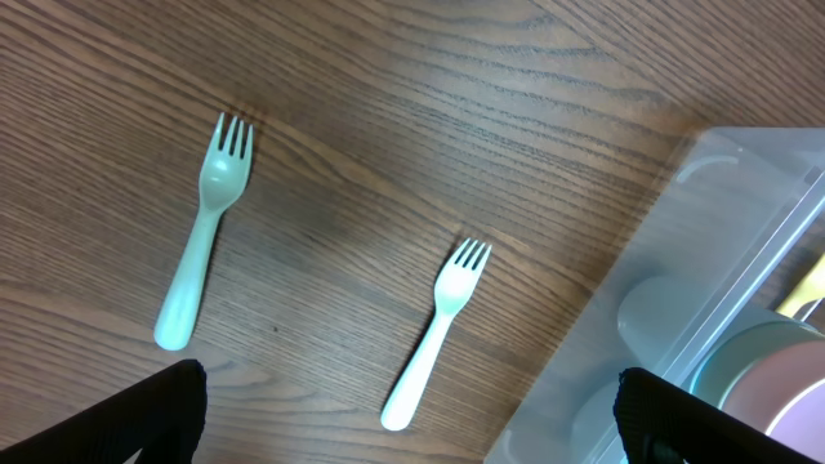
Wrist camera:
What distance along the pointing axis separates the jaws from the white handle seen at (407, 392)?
The white handle seen at (407, 392) is 5.7 inches ahead.
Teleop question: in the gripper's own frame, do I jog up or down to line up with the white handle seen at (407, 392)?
In the tool frame, pointing straight at the white handle seen at (407, 392) requires the gripper to move down.
